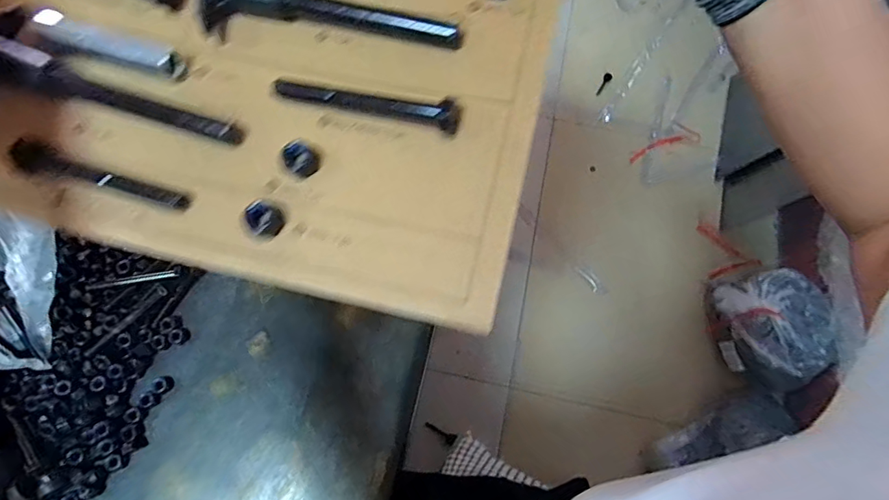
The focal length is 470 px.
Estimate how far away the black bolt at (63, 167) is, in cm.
21.7
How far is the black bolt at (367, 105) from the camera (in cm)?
22.4
